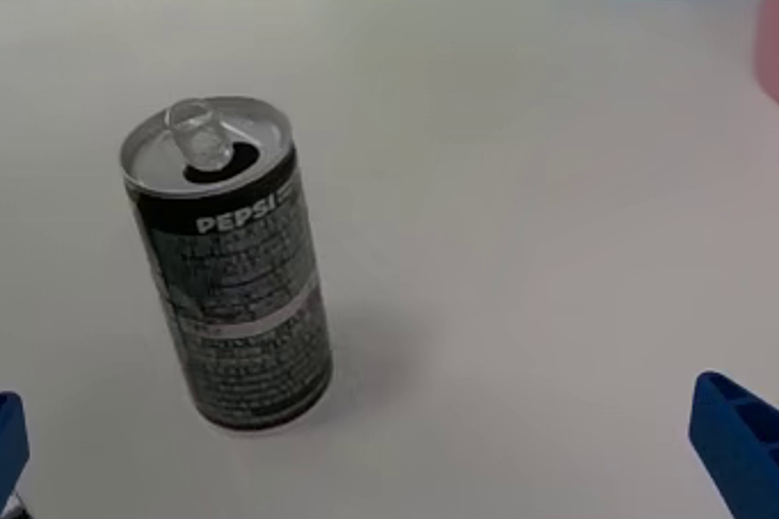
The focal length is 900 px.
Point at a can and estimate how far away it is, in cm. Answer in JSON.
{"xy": [231, 268], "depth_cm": 26.2}
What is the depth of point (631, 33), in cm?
51.2
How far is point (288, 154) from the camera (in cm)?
26.2
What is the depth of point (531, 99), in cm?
46.3
